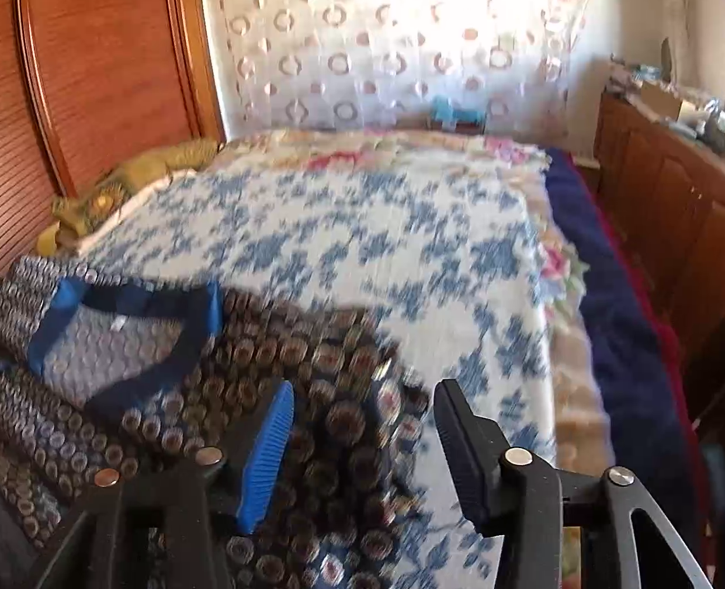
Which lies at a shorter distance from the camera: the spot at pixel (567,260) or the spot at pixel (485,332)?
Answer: spot at pixel (485,332)
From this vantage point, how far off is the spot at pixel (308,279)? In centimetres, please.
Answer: 32.0
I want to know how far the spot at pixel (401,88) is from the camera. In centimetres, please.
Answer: 183.2
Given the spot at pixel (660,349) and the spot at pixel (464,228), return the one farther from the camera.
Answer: spot at pixel (660,349)
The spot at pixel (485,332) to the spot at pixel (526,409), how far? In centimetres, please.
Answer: 6.8
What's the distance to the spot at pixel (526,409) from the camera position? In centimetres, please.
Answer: 20.7
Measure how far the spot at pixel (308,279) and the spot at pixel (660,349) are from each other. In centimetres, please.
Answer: 64.6
